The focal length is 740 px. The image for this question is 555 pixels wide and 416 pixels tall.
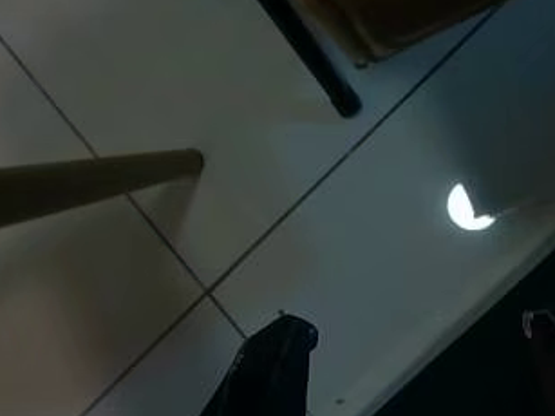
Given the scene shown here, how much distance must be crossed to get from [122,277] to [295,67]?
30.0 centimetres

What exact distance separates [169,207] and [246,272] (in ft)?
0.37

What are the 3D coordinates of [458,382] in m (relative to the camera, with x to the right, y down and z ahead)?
(0.178, 0.172, 0.698)

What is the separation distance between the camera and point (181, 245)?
800 mm

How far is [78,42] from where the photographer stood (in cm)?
85.6

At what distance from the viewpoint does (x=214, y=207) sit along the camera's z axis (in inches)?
31.10

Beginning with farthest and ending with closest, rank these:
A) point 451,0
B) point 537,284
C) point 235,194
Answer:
point 235,194 > point 537,284 > point 451,0

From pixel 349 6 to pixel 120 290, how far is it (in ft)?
2.11

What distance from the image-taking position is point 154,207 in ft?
2.67

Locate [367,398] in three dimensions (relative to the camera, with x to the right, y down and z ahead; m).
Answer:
(0.093, 0.194, 0.729)

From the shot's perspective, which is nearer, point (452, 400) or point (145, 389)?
point (452, 400)

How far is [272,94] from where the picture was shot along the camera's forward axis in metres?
0.77

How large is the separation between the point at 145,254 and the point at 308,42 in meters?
0.30

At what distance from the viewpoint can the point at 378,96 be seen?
0.74 meters

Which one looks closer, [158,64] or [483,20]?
[483,20]

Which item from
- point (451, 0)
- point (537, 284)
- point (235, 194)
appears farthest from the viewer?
point (235, 194)

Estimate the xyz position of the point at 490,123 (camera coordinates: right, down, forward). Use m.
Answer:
(0.210, -0.082, 0.698)

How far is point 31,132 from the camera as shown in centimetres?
86.7

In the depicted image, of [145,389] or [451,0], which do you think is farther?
[145,389]

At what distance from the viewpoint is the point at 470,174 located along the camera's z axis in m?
0.70

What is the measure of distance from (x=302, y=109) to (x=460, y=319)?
26.9 cm

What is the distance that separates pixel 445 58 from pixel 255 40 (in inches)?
8.01

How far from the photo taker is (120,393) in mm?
824
